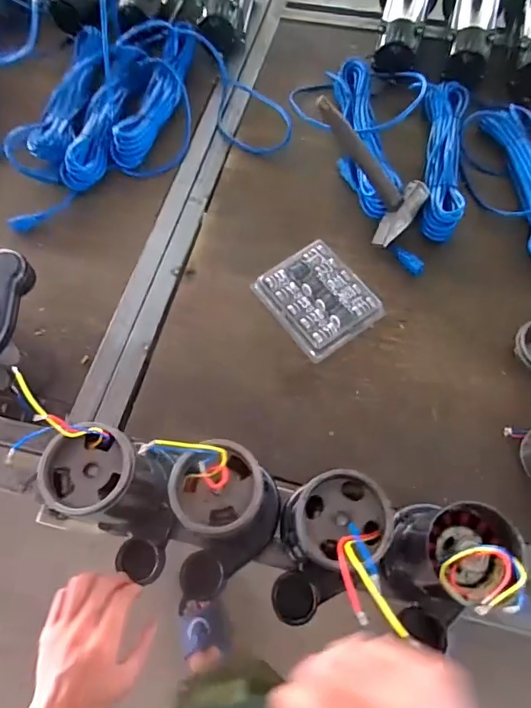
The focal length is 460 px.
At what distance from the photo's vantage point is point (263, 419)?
0.67 metres

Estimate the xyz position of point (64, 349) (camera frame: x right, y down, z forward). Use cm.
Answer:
(-32.4, -0.7, 73.5)

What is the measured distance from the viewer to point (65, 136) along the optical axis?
86.8 centimetres

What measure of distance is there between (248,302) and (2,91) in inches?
31.35

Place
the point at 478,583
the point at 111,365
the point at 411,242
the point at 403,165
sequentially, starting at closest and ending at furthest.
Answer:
the point at 478,583, the point at 111,365, the point at 411,242, the point at 403,165

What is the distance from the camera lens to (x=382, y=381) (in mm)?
674

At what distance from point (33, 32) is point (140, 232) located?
0.43m

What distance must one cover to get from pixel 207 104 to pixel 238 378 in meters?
0.59

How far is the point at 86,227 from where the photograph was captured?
840 mm

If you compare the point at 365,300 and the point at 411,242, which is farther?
the point at 411,242

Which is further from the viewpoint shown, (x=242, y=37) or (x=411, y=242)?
(x=242, y=37)

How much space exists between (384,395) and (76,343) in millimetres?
492

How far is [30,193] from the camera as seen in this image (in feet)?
3.42

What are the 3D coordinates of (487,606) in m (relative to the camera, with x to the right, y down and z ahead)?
(0.172, 0.196, 0.354)

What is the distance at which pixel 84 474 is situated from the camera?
0.47 m

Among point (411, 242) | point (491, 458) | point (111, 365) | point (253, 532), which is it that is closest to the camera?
point (253, 532)

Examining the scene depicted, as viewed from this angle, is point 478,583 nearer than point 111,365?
Yes

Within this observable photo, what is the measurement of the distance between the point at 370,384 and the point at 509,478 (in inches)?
8.73

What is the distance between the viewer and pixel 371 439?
0.65 metres

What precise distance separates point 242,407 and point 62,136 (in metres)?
0.63

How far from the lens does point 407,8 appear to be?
94.8 centimetres

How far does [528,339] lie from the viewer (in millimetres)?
693

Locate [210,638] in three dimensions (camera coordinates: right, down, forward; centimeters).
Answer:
(-14.2, 74.1, 118.7)
